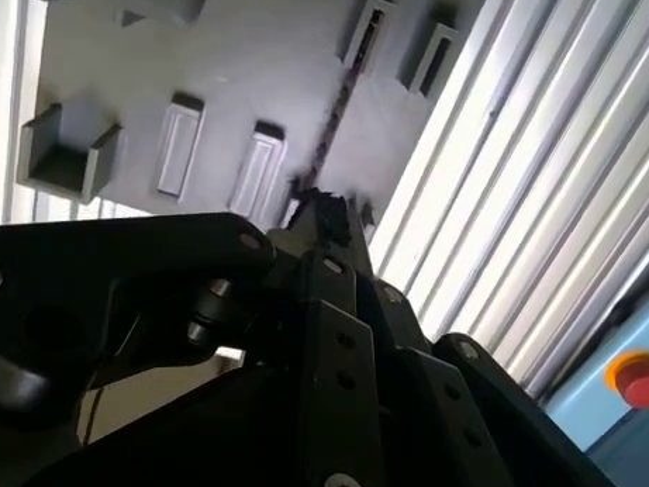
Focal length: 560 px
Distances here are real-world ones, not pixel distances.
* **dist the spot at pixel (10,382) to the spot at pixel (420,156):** 28.8 centimetres
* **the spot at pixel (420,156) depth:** 32.7 centimetres
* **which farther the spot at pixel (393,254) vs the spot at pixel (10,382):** the spot at pixel (393,254)
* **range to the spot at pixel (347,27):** 28.6 centimetres
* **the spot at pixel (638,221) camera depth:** 35.2 centimetres
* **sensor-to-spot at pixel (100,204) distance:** 33.6 centimetres
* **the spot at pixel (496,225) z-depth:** 35.2 centimetres
